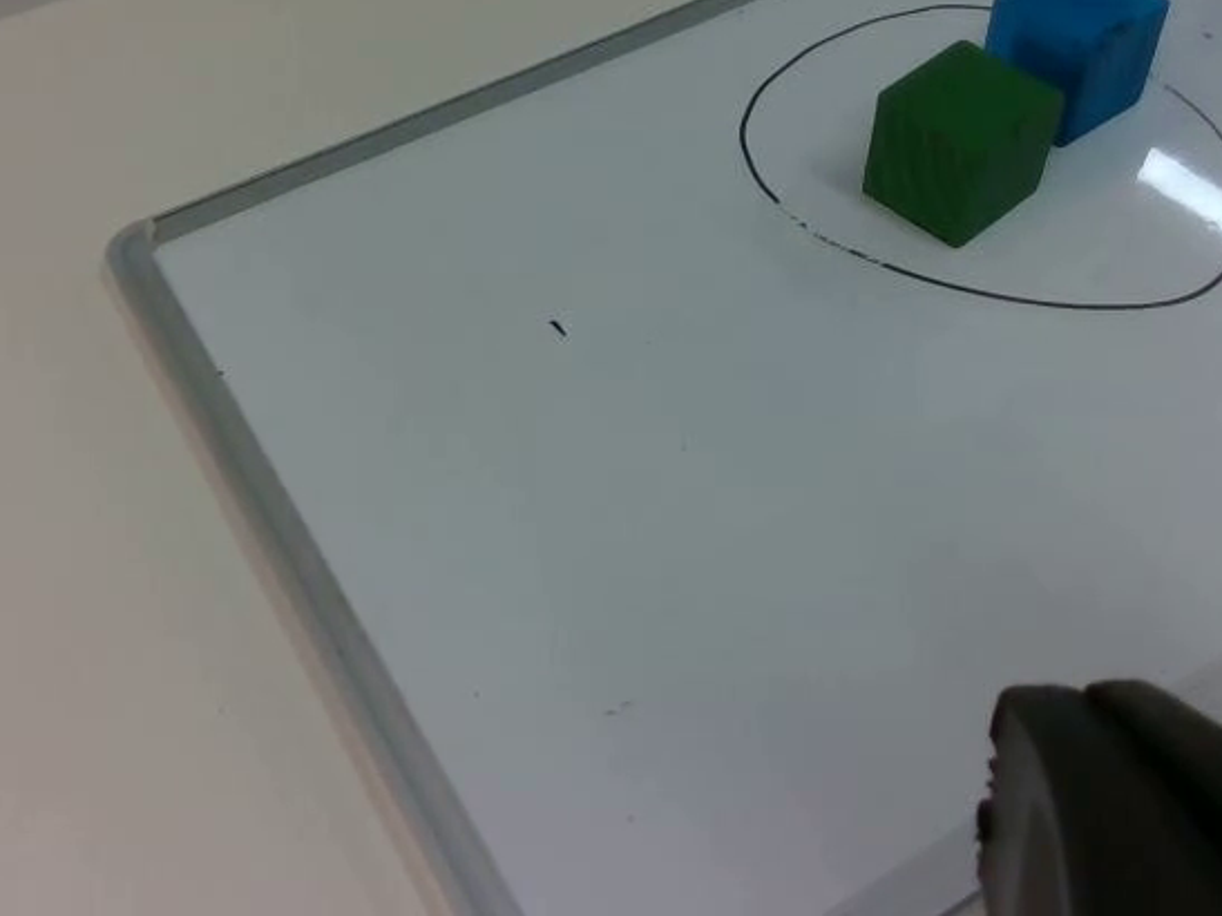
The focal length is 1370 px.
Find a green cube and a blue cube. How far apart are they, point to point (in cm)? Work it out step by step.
Green cube: at (966, 128), depth ≈ 51.0 cm
Blue cube: at (1075, 23), depth ≈ 54.6 cm
Offset in the image plane ≈ 7.2 cm
Depth offset = 54.6 - 51.0 = 3.6 cm
Straight-line distance = √(offset in the image plane² + depth offset²) = √(7.2² + 3.6²) = 8.0 cm
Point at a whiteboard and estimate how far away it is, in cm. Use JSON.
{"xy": [682, 485], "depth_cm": 47.5}
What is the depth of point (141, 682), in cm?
43.8
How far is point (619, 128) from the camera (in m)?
0.606
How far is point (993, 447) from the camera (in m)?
0.477
